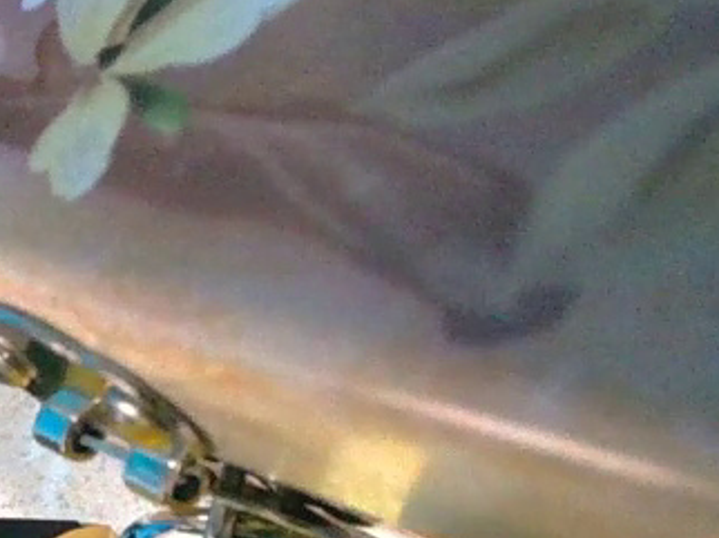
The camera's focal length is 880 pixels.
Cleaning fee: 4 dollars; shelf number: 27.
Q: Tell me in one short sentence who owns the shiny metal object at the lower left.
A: I can't tell who owns it from the photo.
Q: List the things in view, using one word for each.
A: Fabric, flower, metalwork
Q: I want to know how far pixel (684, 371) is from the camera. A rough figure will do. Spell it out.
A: Four centimetres.
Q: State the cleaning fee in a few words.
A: 4 dollars
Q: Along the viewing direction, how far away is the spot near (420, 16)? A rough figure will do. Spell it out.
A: Six centimetres.
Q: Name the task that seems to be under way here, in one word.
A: Unclear
